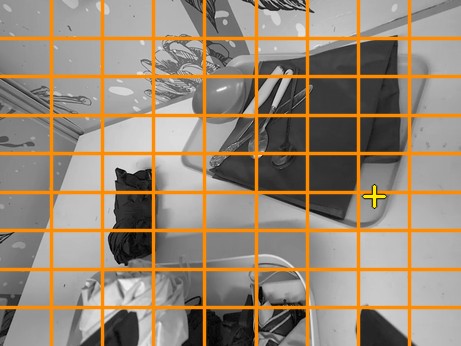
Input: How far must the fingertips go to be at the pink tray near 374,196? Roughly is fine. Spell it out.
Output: Twenty-eight centimetres
